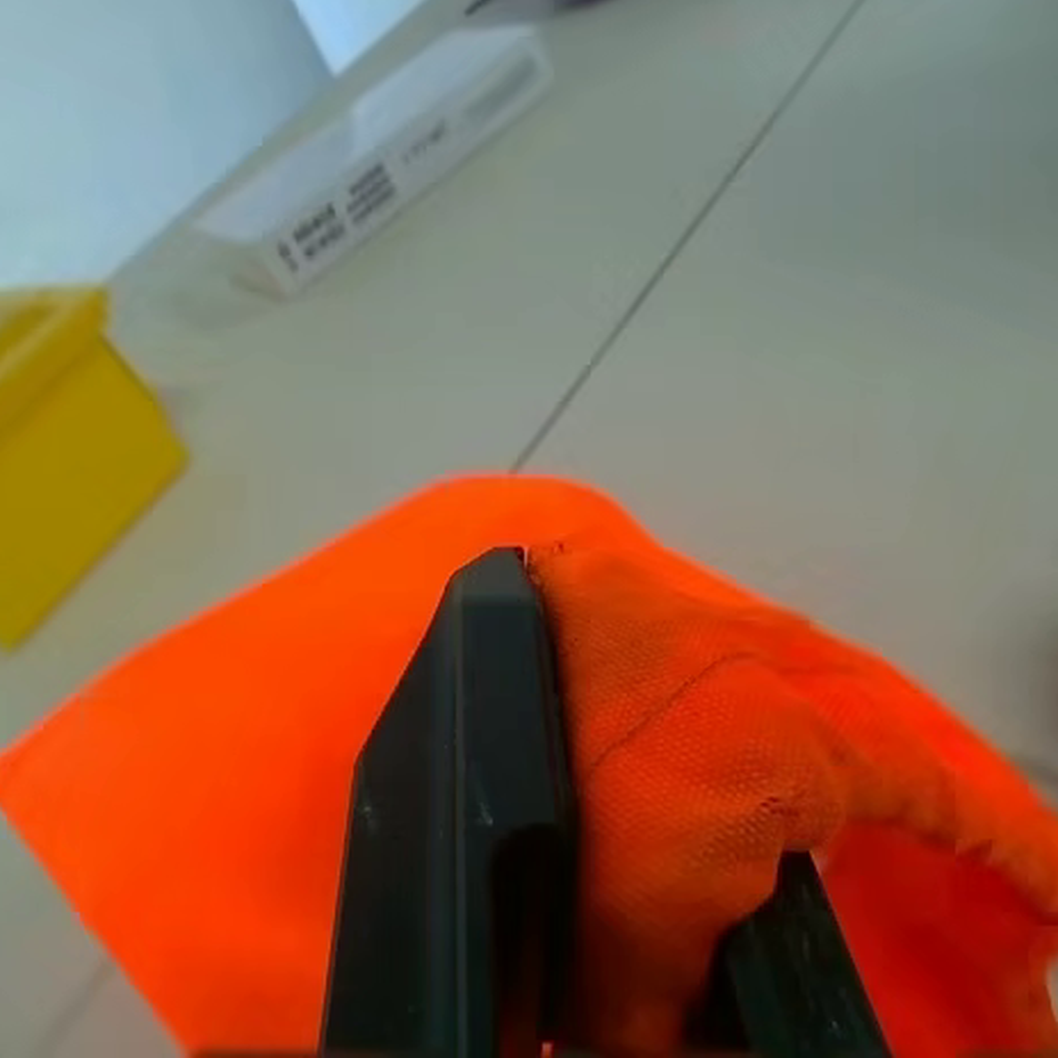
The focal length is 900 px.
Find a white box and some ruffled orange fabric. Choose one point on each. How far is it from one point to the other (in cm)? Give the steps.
White box: pixel (295, 220), depth ≈ 41.8 cm
Ruffled orange fabric: pixel (897, 808), depth ≈ 7.3 cm
Difference in the image plane ≈ 19.4 cm
Depth difference = 41.8 − 7.3 = 34.5 cm
Straight-line distance = √(difference in the image plane² + depth difference²) = √(19.4² + 34.5²) = 39.6 cm
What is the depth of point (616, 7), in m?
0.521
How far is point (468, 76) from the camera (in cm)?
44.8
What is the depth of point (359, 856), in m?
0.063
